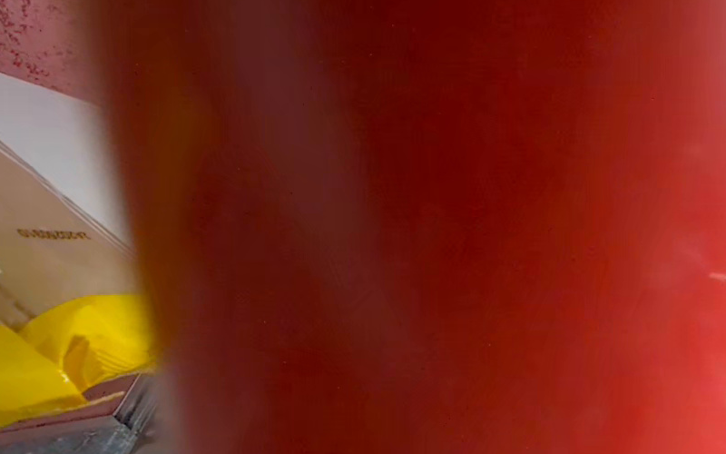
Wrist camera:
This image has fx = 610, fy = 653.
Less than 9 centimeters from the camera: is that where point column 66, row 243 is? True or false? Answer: false
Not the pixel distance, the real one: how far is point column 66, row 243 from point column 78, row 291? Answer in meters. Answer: 0.025 meters
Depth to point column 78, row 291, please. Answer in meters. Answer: 0.187 meters
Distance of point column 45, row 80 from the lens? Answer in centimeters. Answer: 53.4 centimeters
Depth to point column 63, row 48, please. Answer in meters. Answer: 0.531 meters
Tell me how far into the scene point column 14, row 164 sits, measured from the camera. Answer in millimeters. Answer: 231 millimeters
